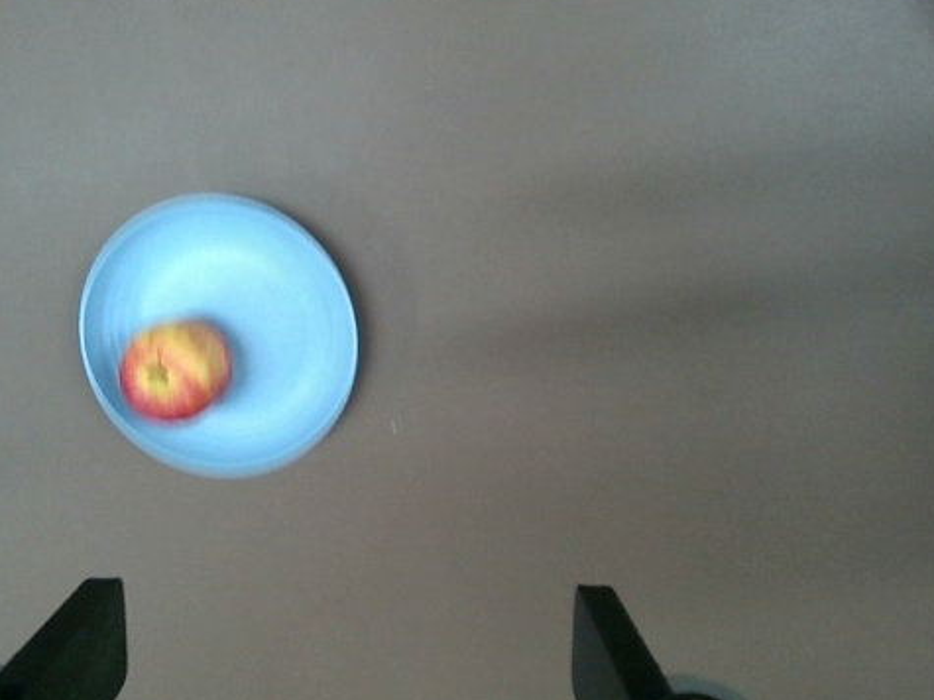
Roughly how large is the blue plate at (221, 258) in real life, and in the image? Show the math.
Actual span ≈ 20.5 cm
Edge pixels: (218, 195), (218, 474)
Span in pixels = 474 − 195 = 279 px
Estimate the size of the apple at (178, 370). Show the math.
Actual span ≈ 7.3 cm
Edge pixels: (120, 370), (231, 370)
Span in pixels = 231 − 120 = 111 px
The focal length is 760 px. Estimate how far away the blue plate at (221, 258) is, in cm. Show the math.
Distance from the camera = focal length × actual span / span in pixels = 760 × 20.5 / 279 = 55.8 cm
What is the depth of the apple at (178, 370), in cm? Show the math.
Distance from the camera = focal length × actual span / span in pixels = 760 × 7.3 / 111 = 50.0 cm
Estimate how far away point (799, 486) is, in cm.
57.1
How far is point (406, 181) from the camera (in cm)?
53.3
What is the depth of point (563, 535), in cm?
58.9
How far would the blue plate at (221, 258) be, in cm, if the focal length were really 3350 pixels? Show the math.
Distance from the camera = focal length × actual span / span in pixels = 3350 × 20.5 / 279 = 246.1 cm
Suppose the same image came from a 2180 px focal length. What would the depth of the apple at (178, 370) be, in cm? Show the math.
Distance from the camera = focal length × actual span / span in pixels = 2180 × 7.3 / 111 = 143.4 cm
